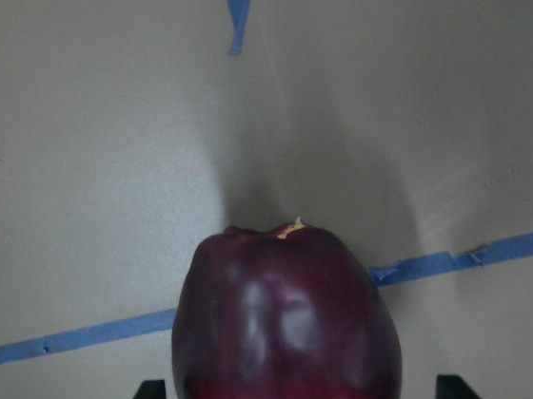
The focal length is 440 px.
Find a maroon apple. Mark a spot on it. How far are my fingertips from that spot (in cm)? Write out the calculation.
Where the fingertips would meet: at (298, 387), depth: about 16.0 cm
Maroon apple: at (287, 353), depth: about 12.5 cm
Forward = object depth - fingertip depth = 12.5 - 16.0 = -3.5 cm
Right of the fingertips: about -0.5 cm
Down from the fingertips: about -2.2 cm
Straight-line distance = sqrt(forward^2 + right^2 + down^2) = sqrt((-3.5)^2 + (-0.5)^2 + (-2.2)^2) = 4.2 cm
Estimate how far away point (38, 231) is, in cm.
19.2
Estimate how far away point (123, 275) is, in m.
0.195
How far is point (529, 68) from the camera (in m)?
0.150
